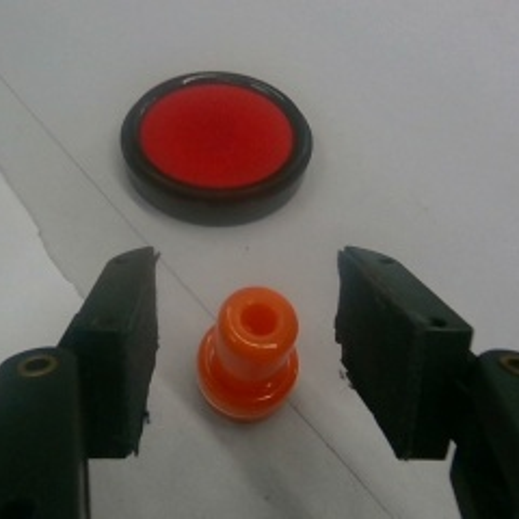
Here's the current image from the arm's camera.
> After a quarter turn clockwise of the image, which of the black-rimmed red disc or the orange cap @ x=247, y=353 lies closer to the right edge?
The black-rimmed red disc.
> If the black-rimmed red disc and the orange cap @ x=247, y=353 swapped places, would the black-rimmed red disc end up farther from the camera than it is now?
No.
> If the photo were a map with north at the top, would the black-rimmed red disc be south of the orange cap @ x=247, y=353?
No.
